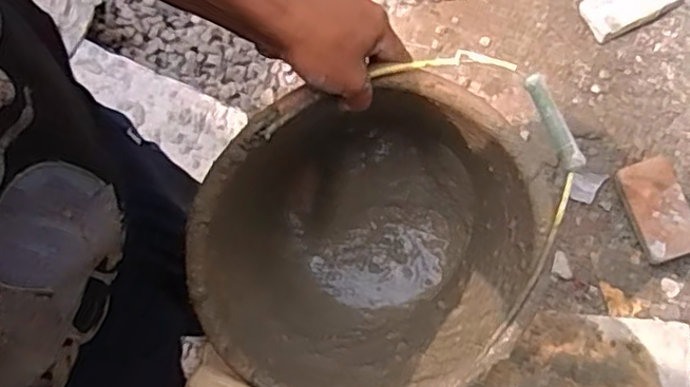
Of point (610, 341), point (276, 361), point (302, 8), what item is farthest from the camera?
point (610, 341)

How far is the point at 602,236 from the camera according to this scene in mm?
1277

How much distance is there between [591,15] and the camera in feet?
4.521

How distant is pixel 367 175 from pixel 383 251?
0.082 m

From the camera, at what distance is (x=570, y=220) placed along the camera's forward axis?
1.304 meters

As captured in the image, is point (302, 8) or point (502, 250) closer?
point (302, 8)

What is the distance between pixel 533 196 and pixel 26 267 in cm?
35.1

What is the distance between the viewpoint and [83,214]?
370 mm

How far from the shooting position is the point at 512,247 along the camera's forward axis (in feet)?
1.812

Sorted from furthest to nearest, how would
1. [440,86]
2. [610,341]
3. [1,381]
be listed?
[610,341] → [440,86] → [1,381]

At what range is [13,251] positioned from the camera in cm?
33.1

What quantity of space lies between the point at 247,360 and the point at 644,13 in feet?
3.917

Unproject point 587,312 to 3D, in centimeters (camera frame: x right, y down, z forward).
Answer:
(47.4, 23.3, 123.0)

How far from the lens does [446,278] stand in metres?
0.665

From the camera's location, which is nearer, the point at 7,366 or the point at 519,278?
the point at 7,366

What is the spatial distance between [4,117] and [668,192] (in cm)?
118.6

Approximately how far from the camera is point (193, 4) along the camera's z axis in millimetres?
424

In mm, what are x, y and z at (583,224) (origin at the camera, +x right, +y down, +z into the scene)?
(488, 63, 1294)

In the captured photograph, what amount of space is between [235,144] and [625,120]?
1075 millimetres

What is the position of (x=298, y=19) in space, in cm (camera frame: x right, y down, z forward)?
(-2.9, -11.0, 42.1)

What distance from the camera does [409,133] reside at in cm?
65.6

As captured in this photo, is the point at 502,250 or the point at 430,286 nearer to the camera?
the point at 502,250

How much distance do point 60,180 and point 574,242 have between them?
1131 mm
